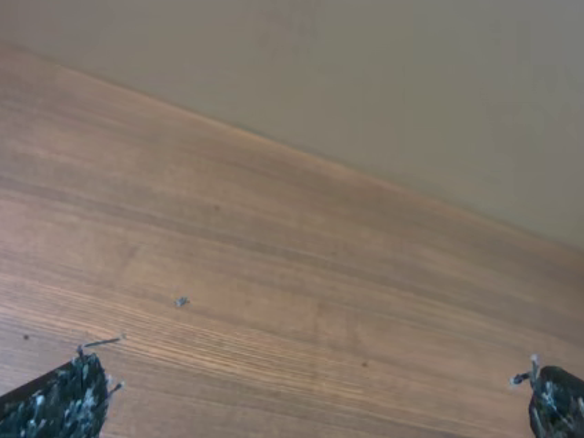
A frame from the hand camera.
Q1. Please determine how far apart point (73,138) and point (225,384) are. [cm] Number only.
A1. 31.1

Q2. For this image, determine the depth of point (8,280). [cm] Number only.
A2. 31.9

Q3. the depth at point (274,288) in cm? Number only.
A3. 39.7

Q4. Which sits further from the lens, point (73,138) or point (467,234)?
A4. point (467,234)

